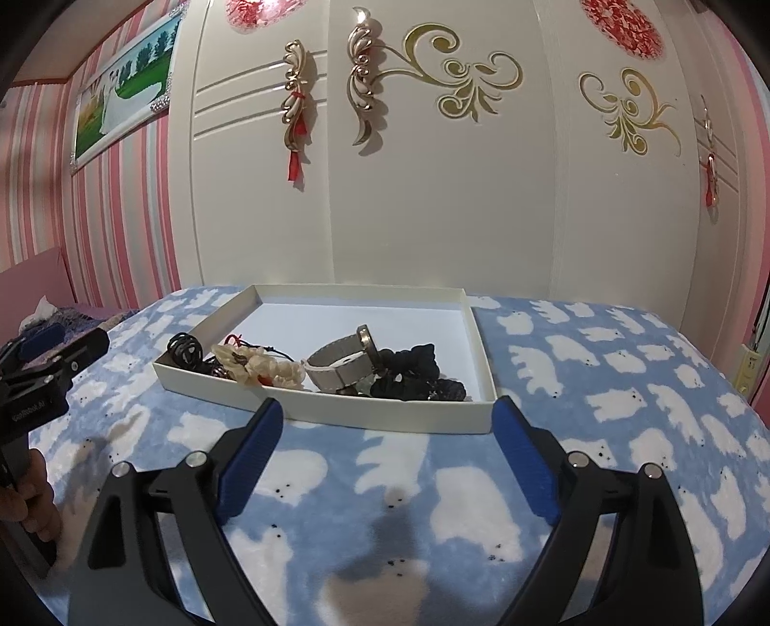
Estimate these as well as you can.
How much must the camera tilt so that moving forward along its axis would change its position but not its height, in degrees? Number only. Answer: 25
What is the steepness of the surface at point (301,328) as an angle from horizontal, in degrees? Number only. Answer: 1
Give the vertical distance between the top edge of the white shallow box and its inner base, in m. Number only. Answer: 0.028
